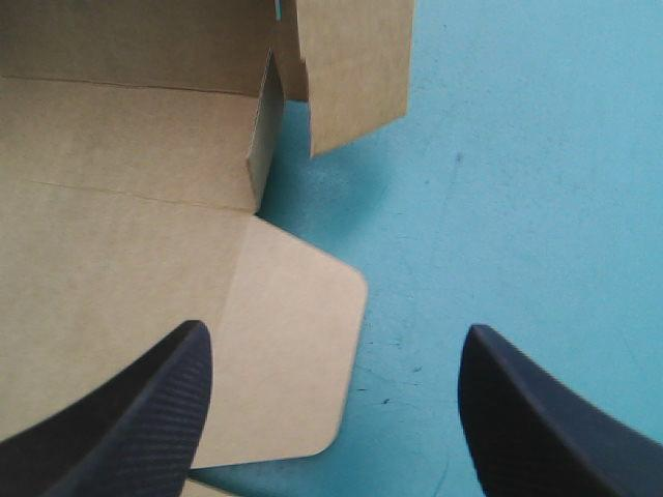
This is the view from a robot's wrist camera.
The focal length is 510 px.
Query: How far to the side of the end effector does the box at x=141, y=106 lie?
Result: Probably 173 mm left.
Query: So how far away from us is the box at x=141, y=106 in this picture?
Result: 465 mm or so.
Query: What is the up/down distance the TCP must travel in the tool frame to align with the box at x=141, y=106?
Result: It's 9 mm up.
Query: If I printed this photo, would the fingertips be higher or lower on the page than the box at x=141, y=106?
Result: The fingertips are lower in the photo.
